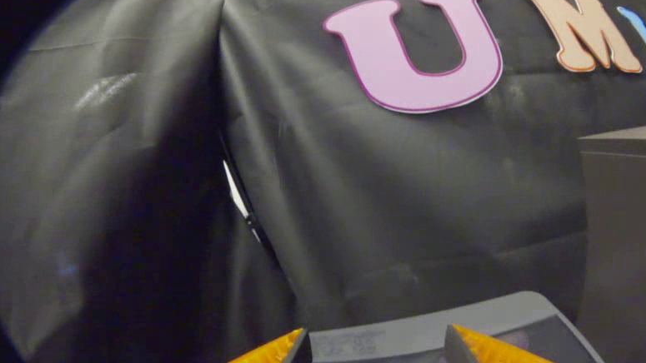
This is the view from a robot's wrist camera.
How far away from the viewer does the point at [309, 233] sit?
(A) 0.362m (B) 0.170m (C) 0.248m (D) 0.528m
A

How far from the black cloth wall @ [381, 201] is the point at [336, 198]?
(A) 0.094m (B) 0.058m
B

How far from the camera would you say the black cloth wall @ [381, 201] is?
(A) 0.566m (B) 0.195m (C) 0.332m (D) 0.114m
C

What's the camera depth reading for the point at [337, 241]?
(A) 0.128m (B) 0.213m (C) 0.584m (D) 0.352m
D

